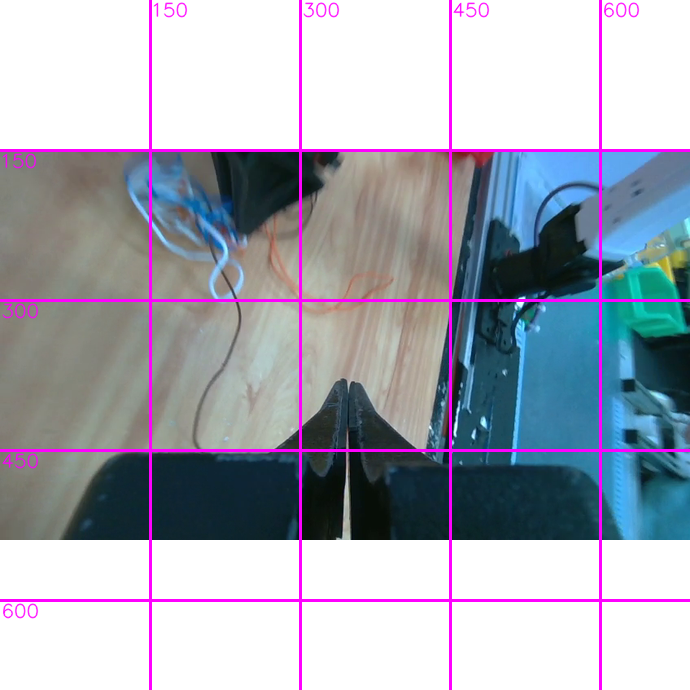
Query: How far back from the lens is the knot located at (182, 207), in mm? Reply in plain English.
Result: Approximately 252 millimeters.
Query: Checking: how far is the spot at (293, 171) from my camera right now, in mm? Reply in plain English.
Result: That's 229 millimeters.
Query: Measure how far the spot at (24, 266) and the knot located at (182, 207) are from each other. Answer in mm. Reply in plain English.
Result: They're about 101 millimeters apart.
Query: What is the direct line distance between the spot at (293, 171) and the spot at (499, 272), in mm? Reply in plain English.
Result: It's about 354 millimeters.
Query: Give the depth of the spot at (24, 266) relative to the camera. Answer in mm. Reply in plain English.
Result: I'd say 208 millimeters.
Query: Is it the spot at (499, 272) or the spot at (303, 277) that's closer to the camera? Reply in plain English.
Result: I'd say the spot at (303, 277).
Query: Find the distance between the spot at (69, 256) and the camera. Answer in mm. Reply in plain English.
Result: Around 222 millimeters.
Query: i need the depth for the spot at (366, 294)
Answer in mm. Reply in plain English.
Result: Approximately 365 millimeters.
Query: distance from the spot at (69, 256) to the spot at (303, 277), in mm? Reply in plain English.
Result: approx 170 millimeters
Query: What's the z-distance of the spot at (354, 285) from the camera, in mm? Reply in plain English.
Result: Roughly 358 millimeters from the viewpoint.
